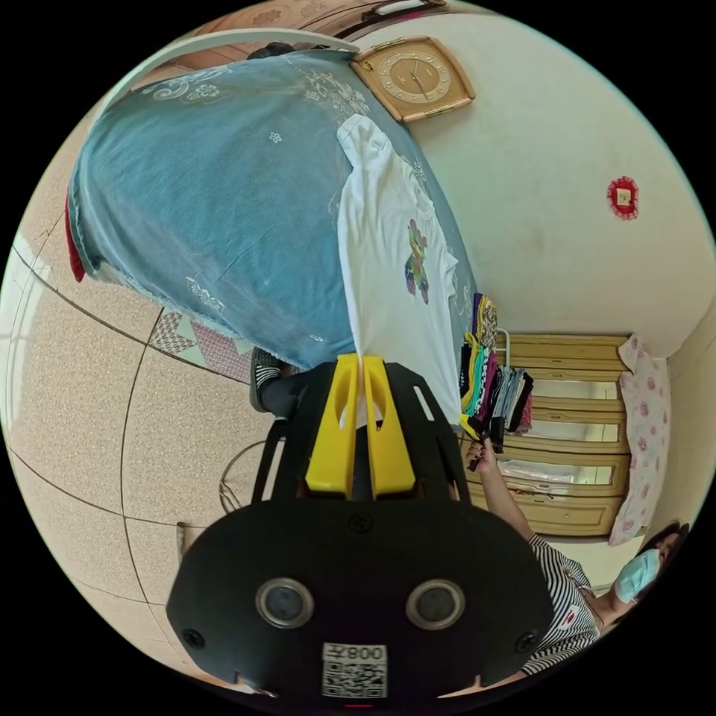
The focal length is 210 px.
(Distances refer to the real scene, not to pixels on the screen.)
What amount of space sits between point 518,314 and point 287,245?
100.51 inches

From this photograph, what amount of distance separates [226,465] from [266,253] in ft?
3.625

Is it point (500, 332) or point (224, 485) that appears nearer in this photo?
point (224, 485)

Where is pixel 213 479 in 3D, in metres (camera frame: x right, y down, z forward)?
(-0.777, 0.617, 0.846)

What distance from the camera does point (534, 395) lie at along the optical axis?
6.656 feet

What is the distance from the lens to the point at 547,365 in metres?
1.935

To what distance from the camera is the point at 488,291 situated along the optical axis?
72.24 inches

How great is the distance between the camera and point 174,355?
2.338 ft

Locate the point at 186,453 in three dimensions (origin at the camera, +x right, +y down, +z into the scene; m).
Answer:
(-0.841, 0.437, 0.749)

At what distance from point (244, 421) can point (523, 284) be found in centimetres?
246.1

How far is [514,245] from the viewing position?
119.3 cm

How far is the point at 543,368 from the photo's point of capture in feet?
6.494

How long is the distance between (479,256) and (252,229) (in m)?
1.835

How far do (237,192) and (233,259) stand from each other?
0.363ft

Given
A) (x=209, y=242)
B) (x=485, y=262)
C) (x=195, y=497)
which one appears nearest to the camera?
(x=209, y=242)

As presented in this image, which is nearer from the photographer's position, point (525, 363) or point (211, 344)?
point (211, 344)

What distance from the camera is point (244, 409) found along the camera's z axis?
992 mm

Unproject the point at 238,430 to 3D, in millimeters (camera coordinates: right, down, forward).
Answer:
(-646, 359, 969)

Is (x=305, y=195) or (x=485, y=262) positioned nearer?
(x=305, y=195)

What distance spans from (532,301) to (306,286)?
2336 millimetres

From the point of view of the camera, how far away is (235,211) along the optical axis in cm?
23.2

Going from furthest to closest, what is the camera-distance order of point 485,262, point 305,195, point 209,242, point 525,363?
point 525,363
point 485,262
point 305,195
point 209,242

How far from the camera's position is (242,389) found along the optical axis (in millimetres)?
978
